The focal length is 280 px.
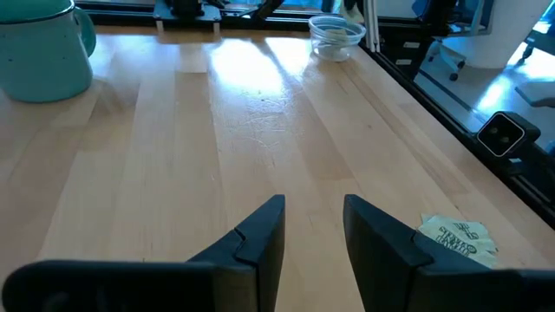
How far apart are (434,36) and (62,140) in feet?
2.65

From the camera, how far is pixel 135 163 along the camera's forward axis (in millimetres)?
284

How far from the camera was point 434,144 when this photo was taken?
37.1 cm

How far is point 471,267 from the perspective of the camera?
0.183 ft

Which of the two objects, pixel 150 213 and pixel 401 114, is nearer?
pixel 150 213

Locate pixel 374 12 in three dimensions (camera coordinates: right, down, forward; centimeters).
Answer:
(20.1, -31.2, 59.4)

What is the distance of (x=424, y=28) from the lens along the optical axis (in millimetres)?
689

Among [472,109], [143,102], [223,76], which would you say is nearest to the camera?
[143,102]

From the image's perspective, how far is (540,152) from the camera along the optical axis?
310mm

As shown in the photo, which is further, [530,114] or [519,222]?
[530,114]

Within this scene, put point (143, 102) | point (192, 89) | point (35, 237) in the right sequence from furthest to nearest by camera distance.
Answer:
point (192, 89)
point (143, 102)
point (35, 237)

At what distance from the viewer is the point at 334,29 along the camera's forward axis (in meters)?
0.51

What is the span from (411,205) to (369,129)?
127 mm

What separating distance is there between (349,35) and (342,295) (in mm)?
428

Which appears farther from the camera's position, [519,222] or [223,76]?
[223,76]

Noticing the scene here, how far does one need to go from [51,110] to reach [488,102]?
2775 millimetres

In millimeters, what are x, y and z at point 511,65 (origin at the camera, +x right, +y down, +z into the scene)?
(2429, -983, 2918)

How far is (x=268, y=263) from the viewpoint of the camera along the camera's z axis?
2.82 inches

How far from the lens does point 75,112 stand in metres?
0.33

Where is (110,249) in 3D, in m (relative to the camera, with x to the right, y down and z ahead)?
(-0.132, 0.070, 0.217)

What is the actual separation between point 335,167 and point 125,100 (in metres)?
0.28

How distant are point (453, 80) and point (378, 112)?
2578 mm

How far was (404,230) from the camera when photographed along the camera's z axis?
0.07 m
